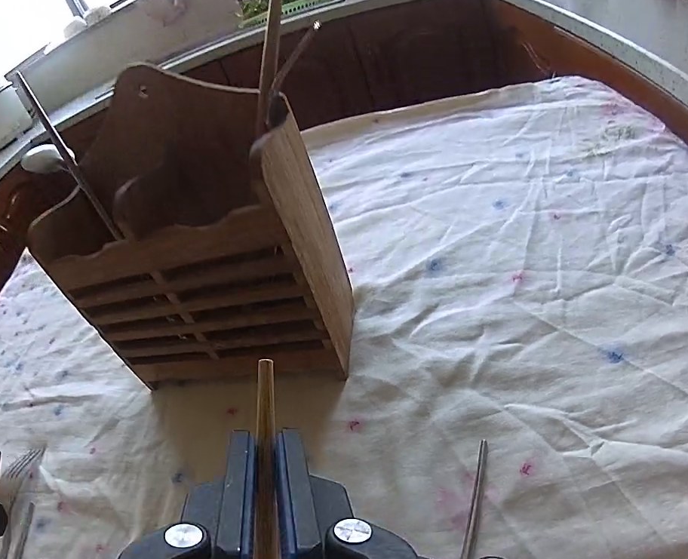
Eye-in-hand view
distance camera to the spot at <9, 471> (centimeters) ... 24.5
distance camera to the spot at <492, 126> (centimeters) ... 42.7
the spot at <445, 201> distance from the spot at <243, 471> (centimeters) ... 29.9
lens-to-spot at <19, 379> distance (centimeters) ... 33.7
